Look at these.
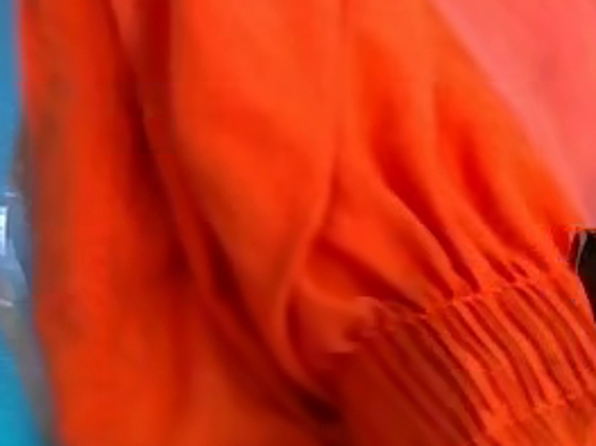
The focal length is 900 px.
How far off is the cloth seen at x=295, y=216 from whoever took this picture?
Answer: 122 mm
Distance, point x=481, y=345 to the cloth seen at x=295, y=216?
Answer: 30 mm
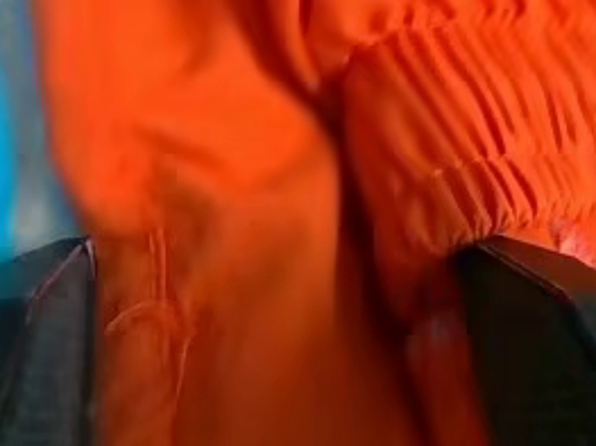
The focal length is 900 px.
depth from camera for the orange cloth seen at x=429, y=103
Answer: 102 mm
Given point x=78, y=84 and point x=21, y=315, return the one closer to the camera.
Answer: point x=21, y=315
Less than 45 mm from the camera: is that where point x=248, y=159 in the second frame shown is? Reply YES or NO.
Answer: NO
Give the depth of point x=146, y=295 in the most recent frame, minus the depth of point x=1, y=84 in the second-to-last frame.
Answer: -34 mm
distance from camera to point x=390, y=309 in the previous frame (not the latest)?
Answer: 123 mm
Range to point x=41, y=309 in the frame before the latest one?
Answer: 117 mm
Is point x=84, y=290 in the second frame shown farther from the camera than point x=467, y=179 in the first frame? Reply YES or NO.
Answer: NO
